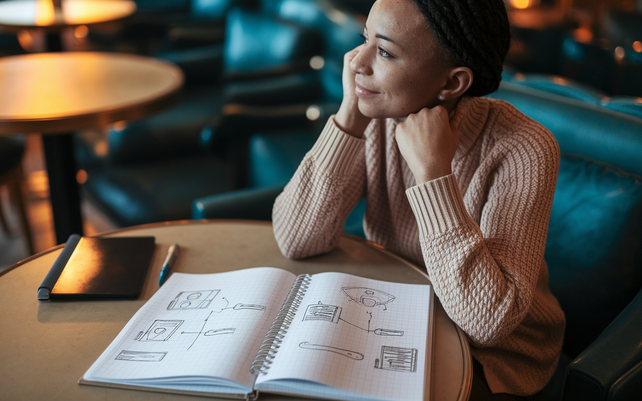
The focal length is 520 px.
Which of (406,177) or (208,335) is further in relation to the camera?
(406,177)

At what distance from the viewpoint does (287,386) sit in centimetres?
60

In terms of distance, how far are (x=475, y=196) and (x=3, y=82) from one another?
160cm

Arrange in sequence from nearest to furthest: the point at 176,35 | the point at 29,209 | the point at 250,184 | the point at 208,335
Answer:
the point at 208,335
the point at 250,184
the point at 29,209
the point at 176,35

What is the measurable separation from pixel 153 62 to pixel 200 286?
59.0 inches

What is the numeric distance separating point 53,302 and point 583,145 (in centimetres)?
111

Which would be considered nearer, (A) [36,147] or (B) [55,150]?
(B) [55,150]

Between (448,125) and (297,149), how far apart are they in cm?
123

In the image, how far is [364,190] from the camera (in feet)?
3.60

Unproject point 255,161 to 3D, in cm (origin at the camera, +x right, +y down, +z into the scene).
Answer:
(-26, -16, 210)

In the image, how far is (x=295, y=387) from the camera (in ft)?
1.98

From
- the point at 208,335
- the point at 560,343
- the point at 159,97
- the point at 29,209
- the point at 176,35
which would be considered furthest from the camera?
the point at 176,35

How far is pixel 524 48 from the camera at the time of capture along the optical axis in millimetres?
3176

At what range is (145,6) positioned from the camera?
4.64 m

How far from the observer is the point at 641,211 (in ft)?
3.34

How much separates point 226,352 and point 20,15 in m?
2.77

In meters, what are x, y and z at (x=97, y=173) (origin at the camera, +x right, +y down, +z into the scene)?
(-0.95, -0.12, 2.21)

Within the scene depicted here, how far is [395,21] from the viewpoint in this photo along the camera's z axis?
31.1 inches

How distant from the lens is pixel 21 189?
197cm

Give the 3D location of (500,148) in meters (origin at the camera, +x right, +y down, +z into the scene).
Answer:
(0.31, -0.09, 0.89)

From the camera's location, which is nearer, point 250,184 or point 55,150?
point 55,150

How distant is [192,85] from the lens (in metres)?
3.06

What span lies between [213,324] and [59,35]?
2.64 metres
